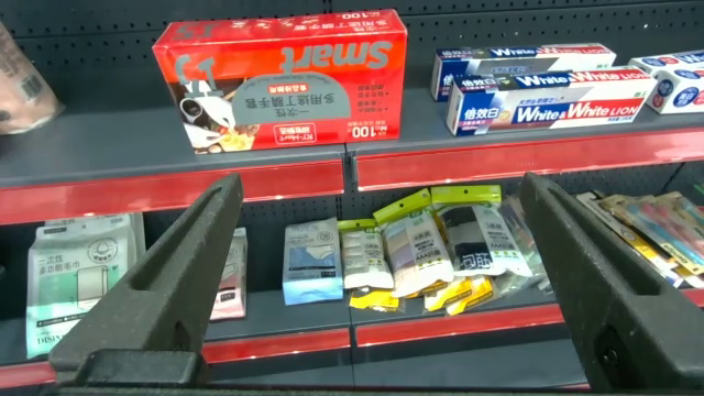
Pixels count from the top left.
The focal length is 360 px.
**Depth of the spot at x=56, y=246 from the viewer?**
68.5 cm.

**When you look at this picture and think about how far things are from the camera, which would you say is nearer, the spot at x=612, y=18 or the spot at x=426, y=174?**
The spot at x=426, y=174.

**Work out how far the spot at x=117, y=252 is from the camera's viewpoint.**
69.9 cm.

